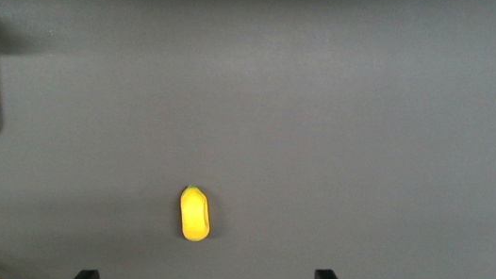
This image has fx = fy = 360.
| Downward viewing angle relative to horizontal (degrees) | 81 |
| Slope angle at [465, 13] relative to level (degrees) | 0 |
